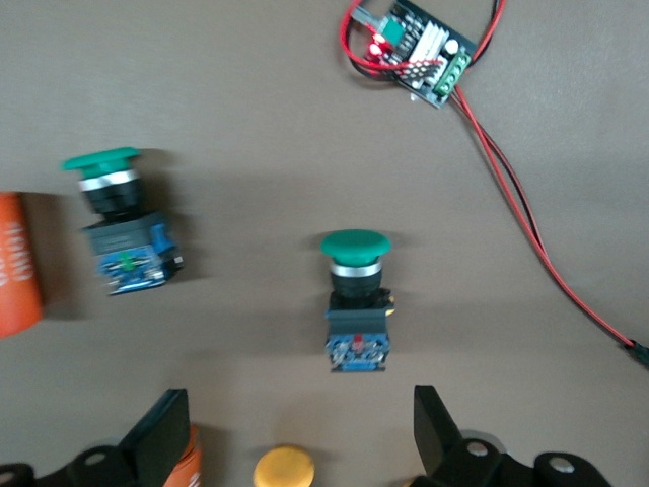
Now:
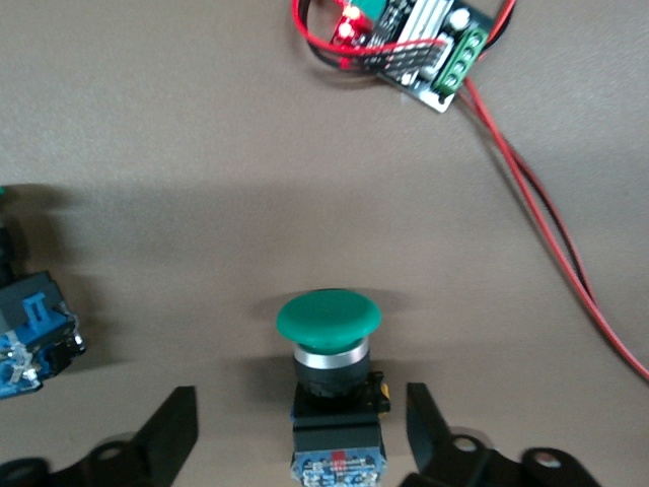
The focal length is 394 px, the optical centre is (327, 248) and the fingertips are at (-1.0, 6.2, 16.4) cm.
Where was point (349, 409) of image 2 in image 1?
[367, 307]
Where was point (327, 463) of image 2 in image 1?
[350, 343]
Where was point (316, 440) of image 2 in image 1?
[344, 327]
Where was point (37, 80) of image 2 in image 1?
[162, 77]
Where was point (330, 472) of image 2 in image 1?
[351, 350]
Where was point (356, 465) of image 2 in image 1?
[370, 346]
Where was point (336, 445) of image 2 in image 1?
[357, 331]
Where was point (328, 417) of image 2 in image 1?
[352, 311]
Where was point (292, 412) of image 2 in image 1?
[327, 310]
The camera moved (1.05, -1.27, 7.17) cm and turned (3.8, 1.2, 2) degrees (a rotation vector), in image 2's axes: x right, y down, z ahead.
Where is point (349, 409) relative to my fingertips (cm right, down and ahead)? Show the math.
Same point in image 1: (367, 307)
Lens distortion: small
Corrected for the turn = (367, 307) rotated by (-3.8, -1.2, -2) degrees = (362, 333)
Disparity in y = 333 - 409 = -76 px
Pixels from centre = 333 - 248 = 85 px
Depth = (focal length * move down - pixels from centre * move ahead) / disparity = (394 * (-1.27) - 85 * 7.17) / (-76) = (-500.38 - 609.45) / (-76) = -1109.83 / (-76) = 14.6 cm
Right of the camera = (x - centre x) * depth / focal length = (349 - 327) * 14.6 / 394 = 0.8 cm
Down from the camera = (y - centre y) * depth / focal length = (409 - 248) * 14.6 / 394 = 6.0 cm
Offset = (right, down, depth) - fingertips = (0.8, 6.0, 14.6) - (-1.0, 6.2, 16.4) = (1.8, -0.2, -1.8) cm
Between the fingers? yes
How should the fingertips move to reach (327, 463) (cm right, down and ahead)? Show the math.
Same point in image 1: (350, 343)
Lens distortion: small
Corrected for the turn = (350, 343) rotated by (-3.8, -1.2, -2) degrees = (346, 370)
Disparity in y = 370 - 463 = -93 px
Pixels from centre = 370 - 248 = 122 px
Depth = (focal length * move down - pixels from centre * move ahead) / disparity = (394 * (-1.27) - 122 * 7.17) / (-93) = (-500.38 - 874.74) / (-93) = -1375.12 / (-93) = 14.8 cm
Right of the camera = (x - centre x) * depth / focal length = (327 - 327) * 14.8 / 394 = 0.0 cm
Down from the camera = (y - centre y) * depth / focal length = (463 - 248) * 14.8 / 394 = 8.1 cm
Offset = (right, down, depth) - fingertips = (0.0, 8.1, 14.8) - (-1.0, 6.2, 16.4) = (1.0, 1.9, -1.6) cm
Between the fingers? maybe
